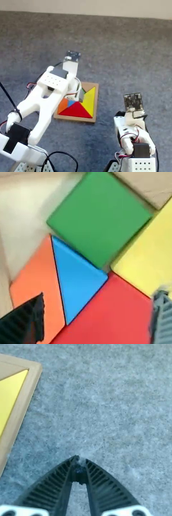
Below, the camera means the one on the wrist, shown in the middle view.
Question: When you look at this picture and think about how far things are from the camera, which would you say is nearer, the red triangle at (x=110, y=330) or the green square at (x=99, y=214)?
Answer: green square

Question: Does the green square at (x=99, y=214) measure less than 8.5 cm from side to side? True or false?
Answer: true

